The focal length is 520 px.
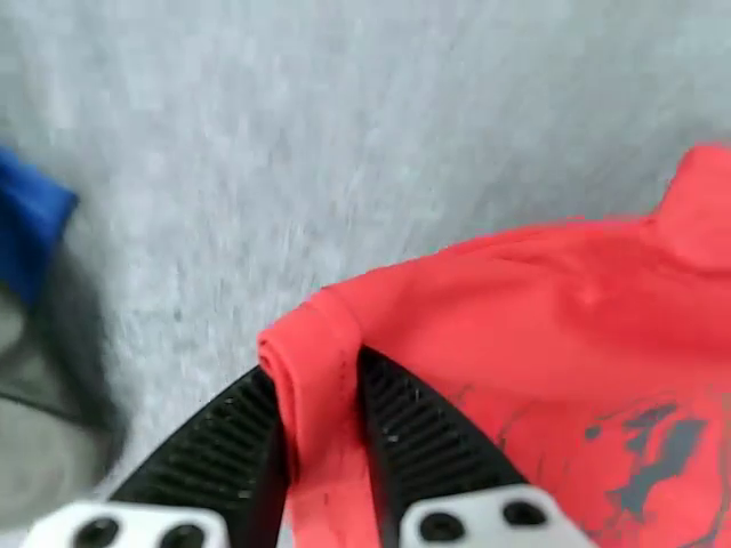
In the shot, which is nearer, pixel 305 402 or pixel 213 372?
pixel 305 402

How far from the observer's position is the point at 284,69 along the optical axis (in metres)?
0.24

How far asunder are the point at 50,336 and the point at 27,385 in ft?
0.08

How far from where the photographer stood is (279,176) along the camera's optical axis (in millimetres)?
247

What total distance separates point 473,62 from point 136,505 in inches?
9.07

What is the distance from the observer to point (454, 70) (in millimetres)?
244

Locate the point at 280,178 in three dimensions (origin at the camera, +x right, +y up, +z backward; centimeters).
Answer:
(-3.3, 4.2, -24.7)

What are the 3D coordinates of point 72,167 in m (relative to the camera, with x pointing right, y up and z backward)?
(-0.129, 0.047, -0.244)

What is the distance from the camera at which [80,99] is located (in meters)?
0.24

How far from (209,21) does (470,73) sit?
0.402 ft

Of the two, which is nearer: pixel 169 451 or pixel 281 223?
pixel 169 451

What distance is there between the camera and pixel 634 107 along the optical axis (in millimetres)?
250

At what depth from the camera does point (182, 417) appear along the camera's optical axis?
25.7cm

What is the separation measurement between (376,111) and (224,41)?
0.08m

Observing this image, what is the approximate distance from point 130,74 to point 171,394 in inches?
5.98

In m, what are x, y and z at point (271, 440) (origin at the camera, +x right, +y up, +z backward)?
(-0.015, -0.032, -0.097)

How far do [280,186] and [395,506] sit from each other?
7.38 inches

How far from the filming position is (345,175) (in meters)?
0.25

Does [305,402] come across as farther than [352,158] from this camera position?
No

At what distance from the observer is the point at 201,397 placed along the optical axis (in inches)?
10.12

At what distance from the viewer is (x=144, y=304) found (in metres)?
0.25
